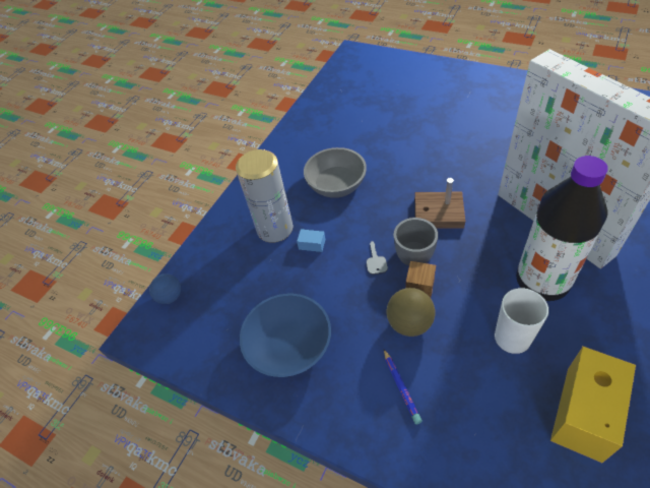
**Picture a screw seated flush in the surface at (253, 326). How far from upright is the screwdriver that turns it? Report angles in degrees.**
55

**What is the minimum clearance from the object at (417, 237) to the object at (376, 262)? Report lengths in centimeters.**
1.7

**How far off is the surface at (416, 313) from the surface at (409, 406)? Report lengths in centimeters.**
10.0

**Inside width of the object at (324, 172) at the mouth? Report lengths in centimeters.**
8.8

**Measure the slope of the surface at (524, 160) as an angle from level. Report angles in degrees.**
90

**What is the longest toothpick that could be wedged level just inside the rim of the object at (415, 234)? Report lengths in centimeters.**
5.0

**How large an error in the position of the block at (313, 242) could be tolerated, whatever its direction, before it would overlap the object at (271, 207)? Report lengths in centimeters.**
1.8

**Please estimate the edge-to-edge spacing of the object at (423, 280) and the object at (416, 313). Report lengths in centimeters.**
1.1

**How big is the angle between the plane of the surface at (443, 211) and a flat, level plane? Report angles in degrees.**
0

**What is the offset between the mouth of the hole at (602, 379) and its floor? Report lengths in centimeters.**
1.0

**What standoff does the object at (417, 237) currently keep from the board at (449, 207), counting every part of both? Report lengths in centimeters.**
1.8

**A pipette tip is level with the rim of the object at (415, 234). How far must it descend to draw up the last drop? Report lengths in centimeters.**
4.0

